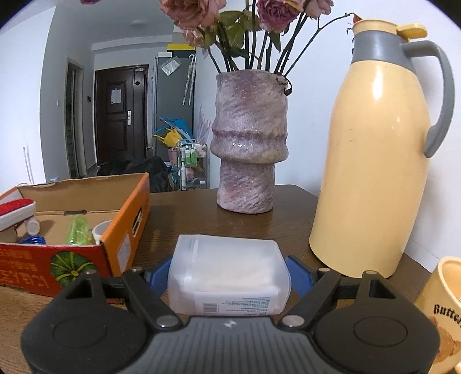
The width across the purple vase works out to one hundred twenty-seven millimetres.
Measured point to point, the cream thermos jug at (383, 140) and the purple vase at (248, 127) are one hundred ninety-eight millimetres apart.
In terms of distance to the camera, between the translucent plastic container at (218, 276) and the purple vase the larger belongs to the purple vase.
